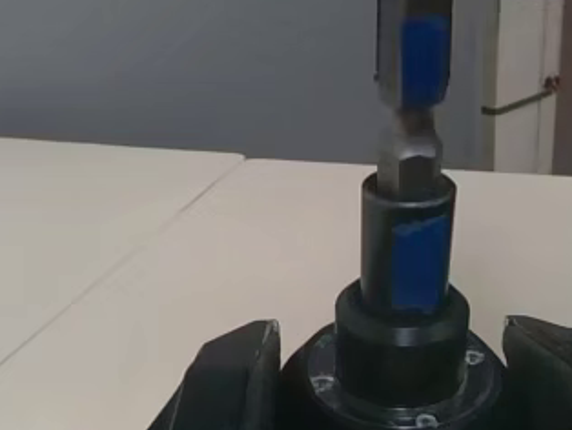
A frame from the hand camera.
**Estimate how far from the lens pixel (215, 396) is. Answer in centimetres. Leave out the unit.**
7.0

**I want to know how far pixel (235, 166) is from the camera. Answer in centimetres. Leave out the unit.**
57.0

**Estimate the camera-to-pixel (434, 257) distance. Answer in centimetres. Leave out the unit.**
7.5

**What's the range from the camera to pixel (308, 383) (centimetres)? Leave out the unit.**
8.2

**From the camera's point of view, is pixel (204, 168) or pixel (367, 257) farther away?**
pixel (204, 168)

